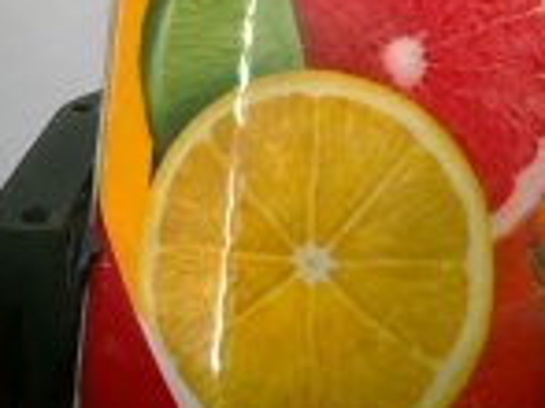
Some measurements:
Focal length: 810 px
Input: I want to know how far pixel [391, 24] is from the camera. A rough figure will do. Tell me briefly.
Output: Roughly 74 mm from the viewpoint.
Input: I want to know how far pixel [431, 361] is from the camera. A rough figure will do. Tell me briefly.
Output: Roughly 71 mm from the viewpoint.
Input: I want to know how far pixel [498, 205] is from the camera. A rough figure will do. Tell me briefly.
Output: Roughly 72 mm from the viewpoint.
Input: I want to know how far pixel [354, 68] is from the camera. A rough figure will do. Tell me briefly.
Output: Roughly 74 mm from the viewpoint.
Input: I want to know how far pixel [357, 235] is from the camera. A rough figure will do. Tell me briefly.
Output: Roughly 72 mm from the viewpoint.
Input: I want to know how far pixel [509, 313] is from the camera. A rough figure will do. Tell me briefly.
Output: Roughly 71 mm from the viewpoint.
